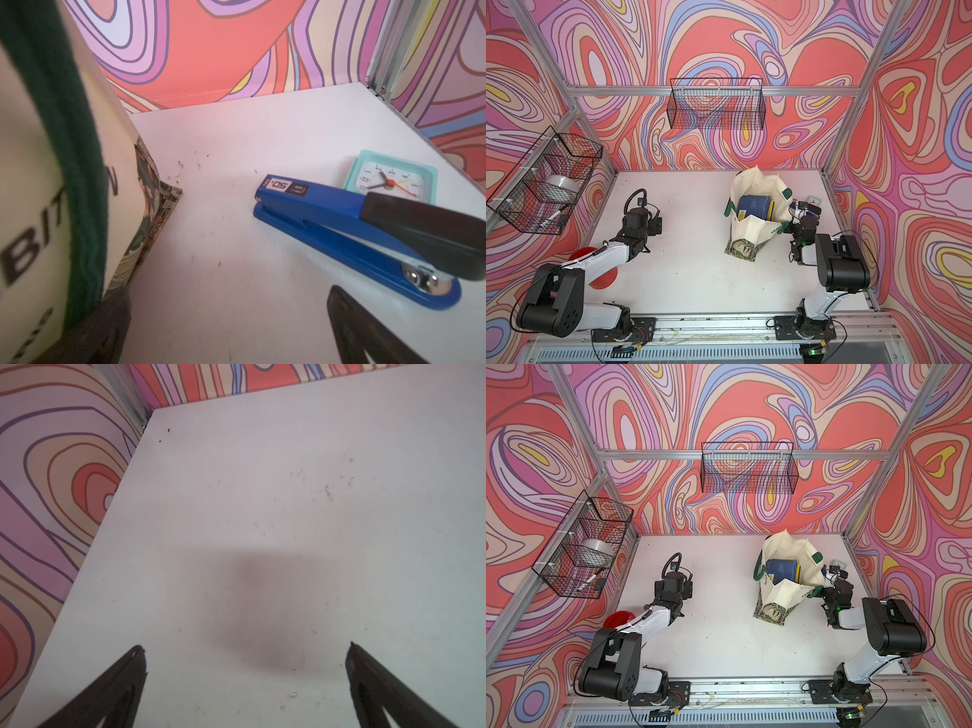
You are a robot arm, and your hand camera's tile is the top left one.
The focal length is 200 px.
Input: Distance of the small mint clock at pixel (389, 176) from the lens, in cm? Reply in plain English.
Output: From the lens, the small mint clock at pixel (389, 176) is about 20.8 cm away.
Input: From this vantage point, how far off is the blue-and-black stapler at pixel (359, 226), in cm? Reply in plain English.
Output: Seen from the camera, the blue-and-black stapler at pixel (359, 226) lies at a depth of 14.5 cm.
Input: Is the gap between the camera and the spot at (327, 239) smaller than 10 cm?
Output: no
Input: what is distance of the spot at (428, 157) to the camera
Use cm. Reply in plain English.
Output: The spot at (428, 157) sits 25.4 cm from the camera.
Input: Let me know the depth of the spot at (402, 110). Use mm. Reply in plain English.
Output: Along the camera's viewing axis, the spot at (402, 110) is 338 mm out.
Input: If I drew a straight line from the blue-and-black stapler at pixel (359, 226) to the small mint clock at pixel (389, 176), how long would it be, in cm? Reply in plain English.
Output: The distance of the blue-and-black stapler at pixel (359, 226) from the small mint clock at pixel (389, 176) is about 9.6 cm.
